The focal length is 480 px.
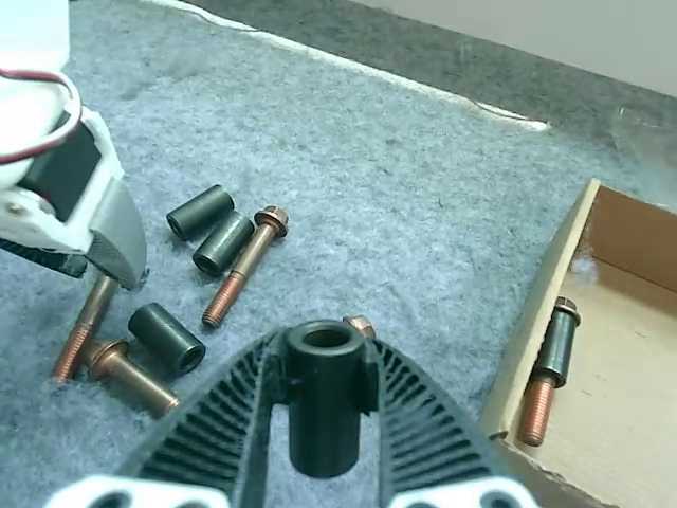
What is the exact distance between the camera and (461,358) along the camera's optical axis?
236 millimetres

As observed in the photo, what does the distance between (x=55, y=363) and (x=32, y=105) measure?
12.1 cm

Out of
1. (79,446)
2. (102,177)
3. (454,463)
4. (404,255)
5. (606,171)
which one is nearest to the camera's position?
(454,463)

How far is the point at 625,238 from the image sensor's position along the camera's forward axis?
0.26 metres

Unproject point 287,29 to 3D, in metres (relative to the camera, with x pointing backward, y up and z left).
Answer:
(-0.418, 0.197, 0.055)

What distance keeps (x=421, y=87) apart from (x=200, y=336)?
26.0cm

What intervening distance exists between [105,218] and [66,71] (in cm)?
25.5

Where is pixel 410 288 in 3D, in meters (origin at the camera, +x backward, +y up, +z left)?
(-0.259, -0.018, -0.033)

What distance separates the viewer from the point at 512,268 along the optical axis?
27.3 centimetres

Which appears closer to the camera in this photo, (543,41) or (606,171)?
(606,171)

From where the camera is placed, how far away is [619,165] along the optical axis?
337mm

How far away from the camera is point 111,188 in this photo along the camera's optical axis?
17.5 centimetres

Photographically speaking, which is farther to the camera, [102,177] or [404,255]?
[404,255]

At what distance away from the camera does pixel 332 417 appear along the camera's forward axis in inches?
4.27

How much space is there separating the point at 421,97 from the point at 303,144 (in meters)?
0.11

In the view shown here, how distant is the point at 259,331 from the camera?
0.772 feet

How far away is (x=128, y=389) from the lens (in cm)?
21.3

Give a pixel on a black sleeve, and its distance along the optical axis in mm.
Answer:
[321,407], 108 mm
